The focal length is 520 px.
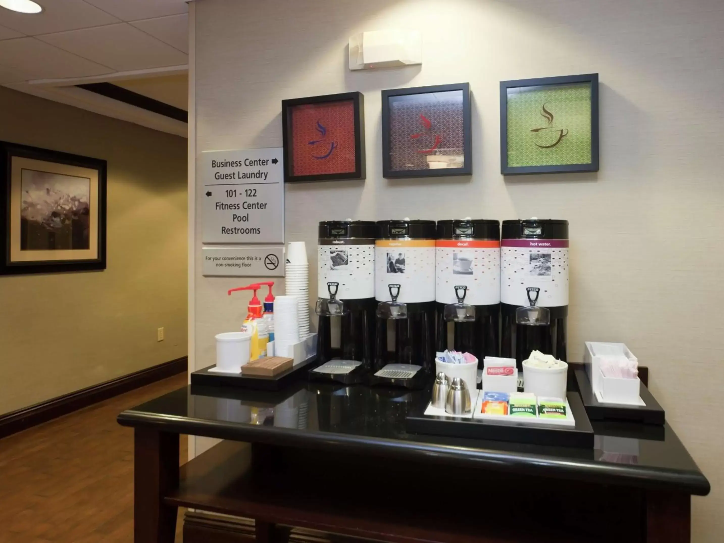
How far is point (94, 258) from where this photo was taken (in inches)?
151

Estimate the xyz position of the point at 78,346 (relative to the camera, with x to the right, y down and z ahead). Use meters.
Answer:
(-2.05, 0.54, 3.74)

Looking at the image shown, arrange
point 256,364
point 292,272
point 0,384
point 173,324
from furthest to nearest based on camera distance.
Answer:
point 173,324 → point 0,384 → point 292,272 → point 256,364

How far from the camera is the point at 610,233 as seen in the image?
1548 mm

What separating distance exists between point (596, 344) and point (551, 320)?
19cm

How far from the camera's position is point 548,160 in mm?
1568

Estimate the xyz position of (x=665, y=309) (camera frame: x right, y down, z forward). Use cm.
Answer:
(89, 11, 152)

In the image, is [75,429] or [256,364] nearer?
[256,364]

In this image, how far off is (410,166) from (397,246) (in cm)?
36

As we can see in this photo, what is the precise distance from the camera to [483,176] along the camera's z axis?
1.65 meters

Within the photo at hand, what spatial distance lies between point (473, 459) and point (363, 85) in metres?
1.30

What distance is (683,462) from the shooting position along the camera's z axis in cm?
93

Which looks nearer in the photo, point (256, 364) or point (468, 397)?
point (468, 397)

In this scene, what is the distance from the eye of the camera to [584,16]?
1.56 meters

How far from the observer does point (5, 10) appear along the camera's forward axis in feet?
6.84

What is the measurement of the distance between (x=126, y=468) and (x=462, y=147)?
2.48 meters

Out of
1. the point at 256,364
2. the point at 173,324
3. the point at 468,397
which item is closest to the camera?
the point at 468,397

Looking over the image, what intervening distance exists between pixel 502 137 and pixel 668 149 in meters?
0.47

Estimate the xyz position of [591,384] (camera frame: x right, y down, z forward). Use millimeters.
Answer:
(581, 287, 1303)

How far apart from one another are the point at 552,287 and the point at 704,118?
693mm

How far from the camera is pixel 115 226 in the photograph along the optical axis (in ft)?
13.2

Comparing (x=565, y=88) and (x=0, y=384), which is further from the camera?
(x=0, y=384)

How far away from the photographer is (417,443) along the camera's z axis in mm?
1024
